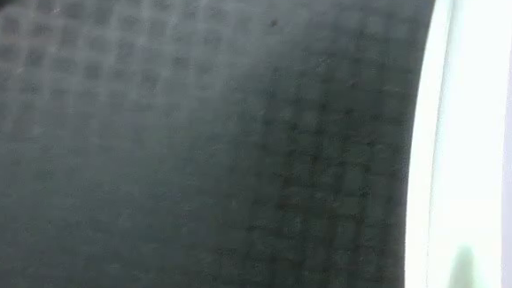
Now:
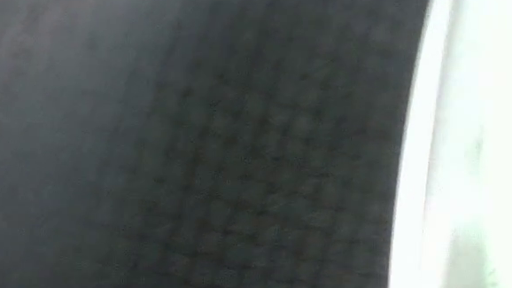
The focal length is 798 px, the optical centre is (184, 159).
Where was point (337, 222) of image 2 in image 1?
[367, 206]
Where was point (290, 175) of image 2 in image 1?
[309, 164]
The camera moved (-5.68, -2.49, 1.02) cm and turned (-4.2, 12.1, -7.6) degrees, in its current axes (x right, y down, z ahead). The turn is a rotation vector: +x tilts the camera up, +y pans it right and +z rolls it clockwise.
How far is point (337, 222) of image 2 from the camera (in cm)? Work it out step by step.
Match in image 1: (367, 206)
Lens distortion: small
With the camera's turn undone = (367, 206) rotated by (4.2, -12.1, 7.6) degrees = (192, 159)
Shift in x = 192 − 337 = -145 px
Pixels from centre = 192 − 184 = 8 px
Depth = (focal length × move right − pixels from centre × move ahead) ÷ shift = (798 × (-5.68) − 8 × 1.02) ÷ (-145) = (-4532.64 − 8.16) ÷ (-145) = -4540.8 ÷ (-145) = 31.3 cm
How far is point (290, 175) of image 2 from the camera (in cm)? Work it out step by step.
Match in image 1: (309, 164)
Lens distortion: small
With the camera's turn undone = (309, 164) rotated by (4.2, -12.1, 7.6) degrees = (142, 111)
Shift in x = 142 − 290 = -148 px
Pixels from centre = 142 − 184 = -42 px
Depth = (focal length × move right − pixels from centre × move ahead) ÷ shift = (798 × (-5.68) − (-42) × 1.02) ÷ (-148) = (-4532.64 − (-42.84)) ÷ (-148) = -4489.8 ÷ (-148) = 30.3 cm
